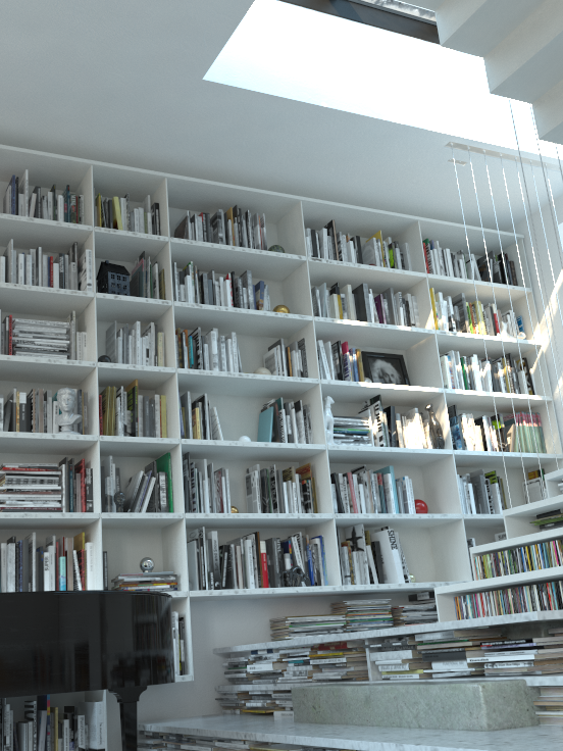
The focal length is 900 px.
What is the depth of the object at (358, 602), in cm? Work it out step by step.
Edge pixels: (332, 603), (390, 602)
Actual span ≈ 31.2 cm
Span in the image = sqrt((390 - 332)^2 + (603 - 602)^2) = 58 px
Distance from the camera = focal length * actual span / span in the image = 900 * 31.2 / 58 = 484.1 cm
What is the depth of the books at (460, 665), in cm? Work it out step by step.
Edge pixels: (431, 665), (483, 666)
Actual span ≈ 17.7 cm
Span in the image = sqrt((483 - 431)^2 + (666 - 665)^2) = 52 px
Distance from the camera = focal length * actual span / span in the image = 900 * 17.7 / 52 = 306.3 cm
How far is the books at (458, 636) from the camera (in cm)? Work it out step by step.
Edge pixels: (416, 636), (502, 636)
Actual span ≈ 29.1 cm
Span in the image = 502 - 416 = 86 px
Distance from the camera = focal length * actual span / span in the image = 900 * 29.1 / 86 = 304.5 cm
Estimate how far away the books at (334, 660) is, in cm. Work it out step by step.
Edge pixels: (309, 660), (366, 657)
Actual span ≈ 22.7 cm
Span in the image = sqrt((366 - 309)^2 + (660 - 657)^2) = 57 px
Distance from the camera = focal length * actual span / span in the image = 900 * 22.7 / 57 = 358.4 cm
